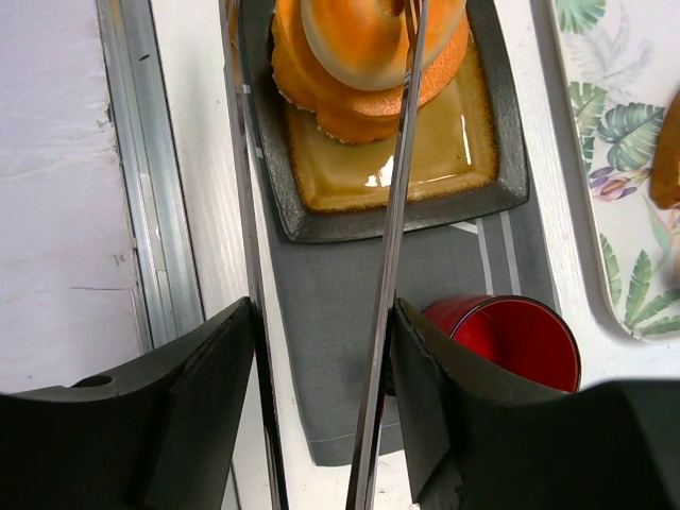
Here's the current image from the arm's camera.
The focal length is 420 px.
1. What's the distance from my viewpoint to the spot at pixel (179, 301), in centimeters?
About 30.7 cm.
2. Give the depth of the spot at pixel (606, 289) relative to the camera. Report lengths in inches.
The depth is 13.4 in.
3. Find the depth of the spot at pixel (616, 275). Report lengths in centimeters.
It's 34.6 cm away.
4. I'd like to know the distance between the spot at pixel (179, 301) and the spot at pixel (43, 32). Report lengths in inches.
It's about 8.7 in.
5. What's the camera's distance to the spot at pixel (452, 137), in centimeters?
Roughly 32.8 cm.
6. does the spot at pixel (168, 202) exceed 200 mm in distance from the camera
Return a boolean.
True
